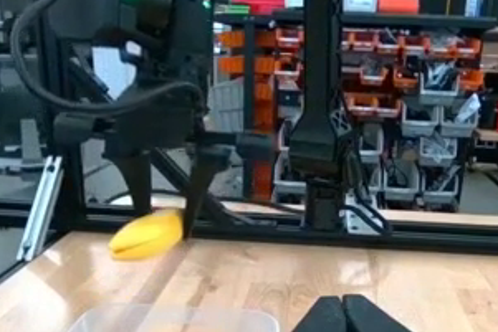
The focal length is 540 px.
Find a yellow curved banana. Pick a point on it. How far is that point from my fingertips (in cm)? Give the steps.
Where the fingertips would meet: at (340, 317), depth ≈ 10.9 cm
Yellow curved banana: at (149, 233), depth ≈ 43.3 cm
Forward = object depth - fingertip depth = 43.3 - 10.9 = 32.4 cm
Right of the fingertips ≈ -12.2 cm
Down from the fingertips ≈ -1.2 cm
Total distance = √(forward² + right² + down²) = √(32.4² + (-12.2)² + (-1.2)²) = 34.6 cm
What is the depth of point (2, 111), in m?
3.16
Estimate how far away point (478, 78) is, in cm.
216.8
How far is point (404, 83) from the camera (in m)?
2.20
